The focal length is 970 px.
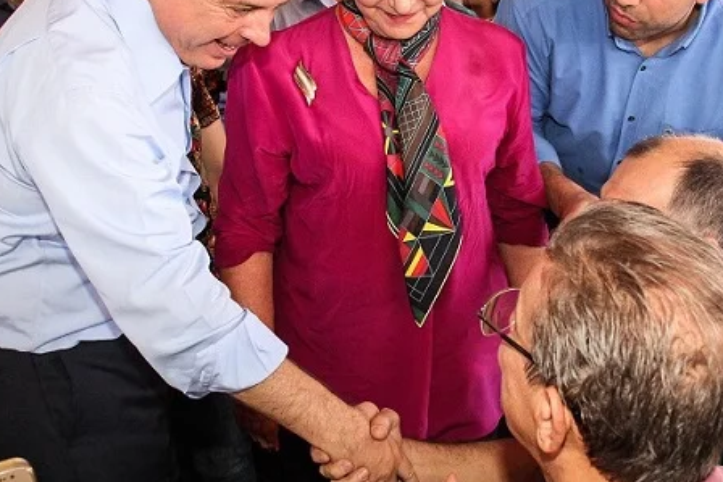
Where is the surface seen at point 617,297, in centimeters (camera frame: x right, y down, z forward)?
(29, 6, 109)

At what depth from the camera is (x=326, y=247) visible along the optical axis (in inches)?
81.0

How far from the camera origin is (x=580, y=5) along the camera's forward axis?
2.42 metres

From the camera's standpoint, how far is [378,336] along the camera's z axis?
6.90ft

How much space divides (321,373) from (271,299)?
0.20 meters

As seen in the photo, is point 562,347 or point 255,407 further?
point 255,407

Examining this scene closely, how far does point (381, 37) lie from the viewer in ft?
6.47

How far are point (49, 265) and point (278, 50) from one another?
62cm

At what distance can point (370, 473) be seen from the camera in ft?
6.16

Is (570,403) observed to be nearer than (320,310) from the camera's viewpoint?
Yes

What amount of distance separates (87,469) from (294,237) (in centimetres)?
62

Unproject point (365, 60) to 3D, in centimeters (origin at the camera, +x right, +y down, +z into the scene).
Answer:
(1, -37, 201)

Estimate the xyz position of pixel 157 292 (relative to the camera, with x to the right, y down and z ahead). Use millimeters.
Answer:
(-333, 84, 1614)

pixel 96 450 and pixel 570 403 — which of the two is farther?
pixel 96 450

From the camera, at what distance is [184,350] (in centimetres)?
167

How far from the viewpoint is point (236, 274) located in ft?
6.99

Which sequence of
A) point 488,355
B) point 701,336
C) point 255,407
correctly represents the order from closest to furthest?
point 701,336 → point 255,407 → point 488,355

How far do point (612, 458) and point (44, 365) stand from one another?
1.12 metres

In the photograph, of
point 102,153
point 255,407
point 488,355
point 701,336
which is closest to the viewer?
point 701,336

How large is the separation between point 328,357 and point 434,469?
350mm

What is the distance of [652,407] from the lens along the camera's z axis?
1.09 metres

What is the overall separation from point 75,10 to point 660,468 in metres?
1.14

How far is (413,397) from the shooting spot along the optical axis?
84.0 inches
